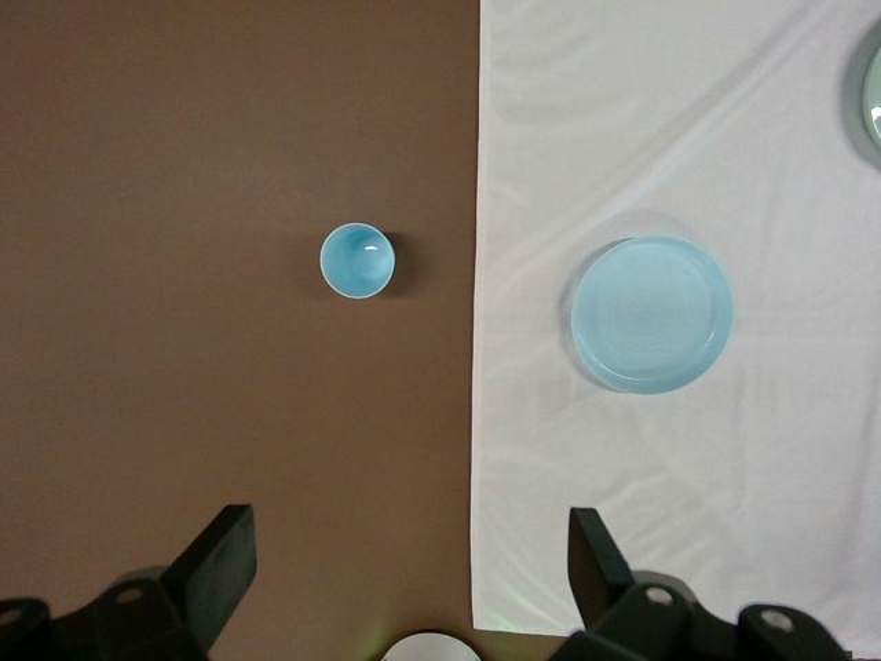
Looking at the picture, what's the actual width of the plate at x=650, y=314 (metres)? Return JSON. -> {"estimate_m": 0.188}
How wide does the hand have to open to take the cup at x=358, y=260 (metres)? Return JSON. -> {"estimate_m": 0.087}
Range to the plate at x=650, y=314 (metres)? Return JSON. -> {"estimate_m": 0.617}
